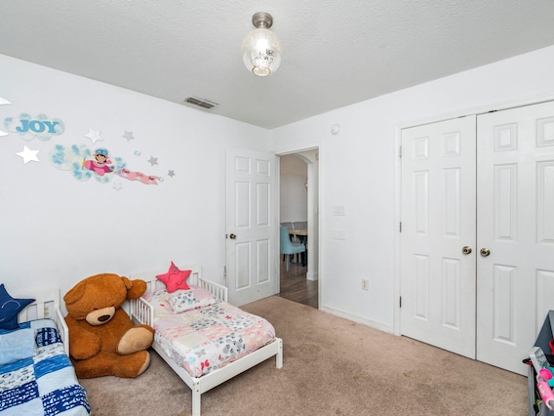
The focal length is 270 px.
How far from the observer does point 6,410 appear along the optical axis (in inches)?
50.8

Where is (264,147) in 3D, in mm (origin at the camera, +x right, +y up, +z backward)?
(-172, 889, -3998)

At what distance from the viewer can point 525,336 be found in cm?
198

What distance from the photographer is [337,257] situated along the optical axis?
10.5 feet

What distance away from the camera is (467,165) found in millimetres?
2240

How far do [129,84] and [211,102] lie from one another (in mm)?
780

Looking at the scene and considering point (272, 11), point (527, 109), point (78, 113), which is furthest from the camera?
point (78, 113)

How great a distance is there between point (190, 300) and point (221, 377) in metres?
0.89

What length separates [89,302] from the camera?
219 centimetres

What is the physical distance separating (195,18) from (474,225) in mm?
2579

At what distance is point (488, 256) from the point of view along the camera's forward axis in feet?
7.06

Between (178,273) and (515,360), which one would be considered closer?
(515,360)

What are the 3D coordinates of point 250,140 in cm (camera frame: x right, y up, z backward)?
(-37, 95, -379)

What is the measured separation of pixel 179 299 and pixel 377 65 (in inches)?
105

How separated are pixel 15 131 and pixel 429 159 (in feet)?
11.4

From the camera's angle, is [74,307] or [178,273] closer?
[74,307]

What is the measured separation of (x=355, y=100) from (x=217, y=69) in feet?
4.91

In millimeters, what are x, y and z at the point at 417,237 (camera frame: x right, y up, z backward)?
(1356, -285, -2541)

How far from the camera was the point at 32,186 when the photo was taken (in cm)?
224

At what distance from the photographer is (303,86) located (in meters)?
2.56

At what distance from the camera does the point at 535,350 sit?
4.52ft

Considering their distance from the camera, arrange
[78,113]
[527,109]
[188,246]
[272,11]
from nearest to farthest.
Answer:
[272,11] → [527,109] → [78,113] → [188,246]

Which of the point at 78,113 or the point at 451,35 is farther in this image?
the point at 78,113
